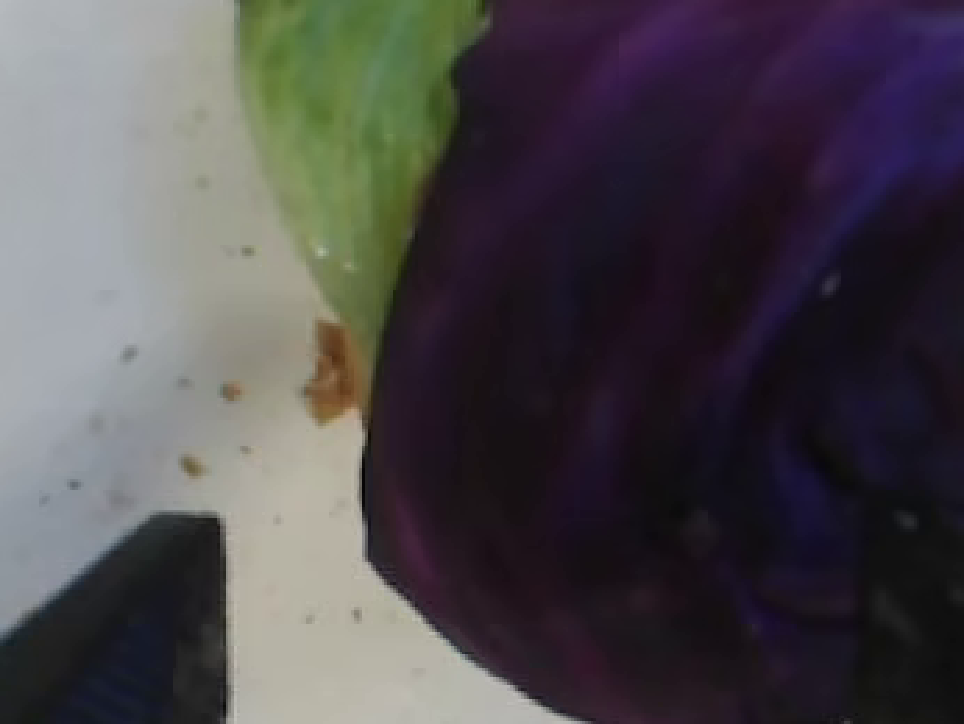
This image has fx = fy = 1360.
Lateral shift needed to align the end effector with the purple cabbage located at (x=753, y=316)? 2.0 centimetres to the right, more or less.
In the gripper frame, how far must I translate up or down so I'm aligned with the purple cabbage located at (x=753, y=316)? Shift 2.1 centimetres up.
